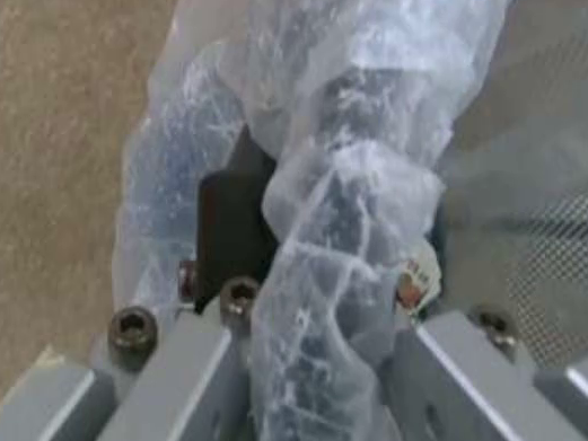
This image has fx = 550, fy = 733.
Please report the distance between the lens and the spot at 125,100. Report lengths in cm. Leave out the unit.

39.6

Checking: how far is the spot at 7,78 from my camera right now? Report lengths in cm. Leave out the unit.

37.2

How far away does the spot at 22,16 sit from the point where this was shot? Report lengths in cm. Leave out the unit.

37.6

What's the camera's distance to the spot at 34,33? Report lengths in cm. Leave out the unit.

37.9

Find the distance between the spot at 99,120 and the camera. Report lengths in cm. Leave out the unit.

38.9

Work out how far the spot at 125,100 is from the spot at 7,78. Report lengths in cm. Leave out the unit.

8.6

